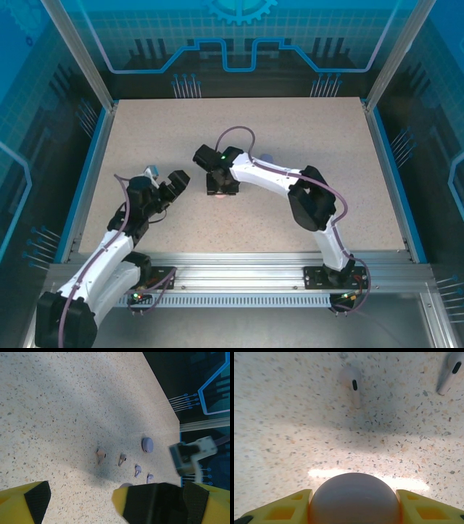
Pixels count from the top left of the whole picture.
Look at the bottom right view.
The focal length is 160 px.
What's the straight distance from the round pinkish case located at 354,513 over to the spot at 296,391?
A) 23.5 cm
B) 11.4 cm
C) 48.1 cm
B)
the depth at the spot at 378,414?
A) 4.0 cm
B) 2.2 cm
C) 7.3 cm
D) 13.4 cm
D)
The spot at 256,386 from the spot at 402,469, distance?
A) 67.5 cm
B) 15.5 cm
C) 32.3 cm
B)
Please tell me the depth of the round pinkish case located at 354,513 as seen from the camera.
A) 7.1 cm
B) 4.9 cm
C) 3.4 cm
A)
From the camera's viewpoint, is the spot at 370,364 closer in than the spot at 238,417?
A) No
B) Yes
B)
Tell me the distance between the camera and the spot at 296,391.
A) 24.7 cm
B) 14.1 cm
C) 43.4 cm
B)
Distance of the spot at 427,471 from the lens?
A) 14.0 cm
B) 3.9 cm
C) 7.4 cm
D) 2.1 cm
A)
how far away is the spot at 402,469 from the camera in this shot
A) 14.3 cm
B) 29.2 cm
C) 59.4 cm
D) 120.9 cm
A)
